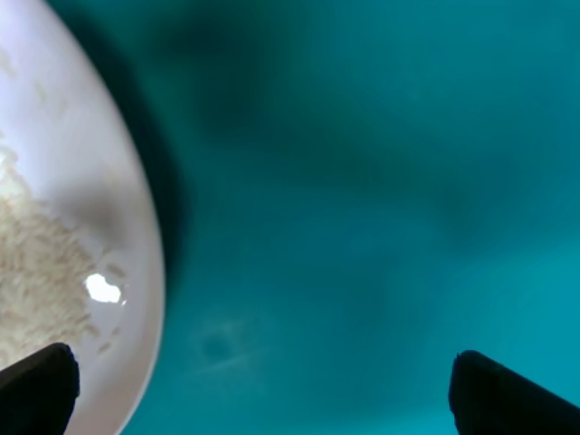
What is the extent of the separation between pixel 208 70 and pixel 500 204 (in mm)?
89

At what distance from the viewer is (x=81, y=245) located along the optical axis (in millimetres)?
116

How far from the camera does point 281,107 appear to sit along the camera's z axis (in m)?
0.111

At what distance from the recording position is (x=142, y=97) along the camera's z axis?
109 millimetres

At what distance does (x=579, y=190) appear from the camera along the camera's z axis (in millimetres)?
120

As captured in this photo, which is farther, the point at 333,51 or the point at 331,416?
the point at 331,416

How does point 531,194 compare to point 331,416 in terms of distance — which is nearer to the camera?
point 531,194

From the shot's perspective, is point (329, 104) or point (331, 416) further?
point (331, 416)

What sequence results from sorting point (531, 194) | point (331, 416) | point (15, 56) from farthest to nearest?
point (331, 416)
point (531, 194)
point (15, 56)

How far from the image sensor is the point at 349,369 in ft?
0.450

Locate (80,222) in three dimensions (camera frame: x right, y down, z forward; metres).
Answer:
(-0.060, 0.001, 0.114)

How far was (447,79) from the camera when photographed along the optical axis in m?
0.110

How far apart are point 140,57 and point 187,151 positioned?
0.027 meters

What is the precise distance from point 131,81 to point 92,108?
0.014 meters

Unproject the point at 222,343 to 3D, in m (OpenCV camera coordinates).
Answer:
(-0.022, 0.041, 0.133)

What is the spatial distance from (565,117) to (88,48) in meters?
0.128

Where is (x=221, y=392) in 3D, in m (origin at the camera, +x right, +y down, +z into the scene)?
(-0.024, 0.060, 0.139)

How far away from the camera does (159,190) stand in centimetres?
11.7

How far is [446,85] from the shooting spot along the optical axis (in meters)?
0.110

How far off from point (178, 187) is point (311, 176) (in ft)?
0.125

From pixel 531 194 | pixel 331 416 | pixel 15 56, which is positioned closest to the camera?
pixel 15 56

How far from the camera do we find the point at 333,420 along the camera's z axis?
0.472ft

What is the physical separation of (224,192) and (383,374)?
0.080 m
